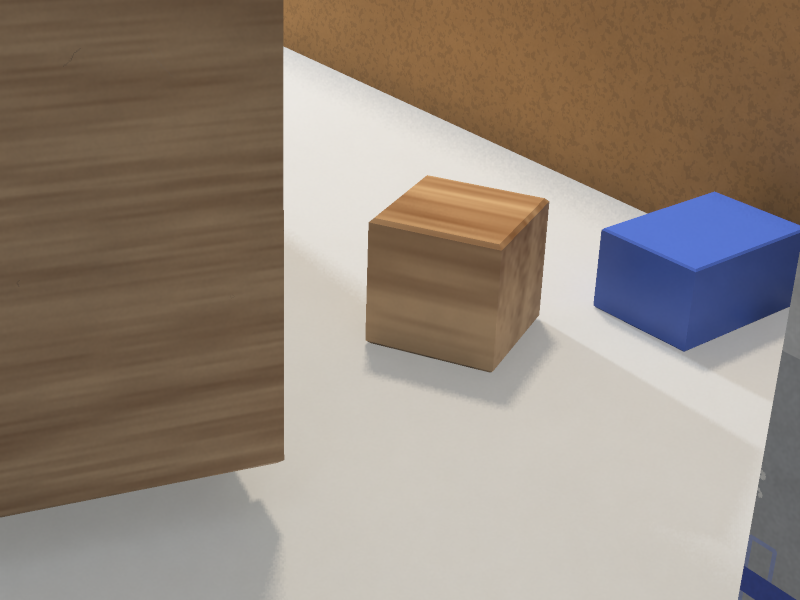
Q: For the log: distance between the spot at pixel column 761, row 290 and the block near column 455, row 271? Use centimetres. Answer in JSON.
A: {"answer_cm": 7.9}
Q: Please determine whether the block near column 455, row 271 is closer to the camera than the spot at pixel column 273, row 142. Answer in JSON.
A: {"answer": false}
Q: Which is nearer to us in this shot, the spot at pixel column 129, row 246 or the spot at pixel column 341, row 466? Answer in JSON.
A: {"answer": "spot at pixel column 129, row 246"}
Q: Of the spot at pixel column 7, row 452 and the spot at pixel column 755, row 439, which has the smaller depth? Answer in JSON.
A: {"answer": "spot at pixel column 7, row 452"}
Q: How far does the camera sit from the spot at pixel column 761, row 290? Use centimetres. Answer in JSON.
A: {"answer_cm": 32.9}
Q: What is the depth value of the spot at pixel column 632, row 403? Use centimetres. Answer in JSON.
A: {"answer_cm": 29.7}
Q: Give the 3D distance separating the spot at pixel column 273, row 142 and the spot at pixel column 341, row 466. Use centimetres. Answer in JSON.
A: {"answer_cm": 7.5}
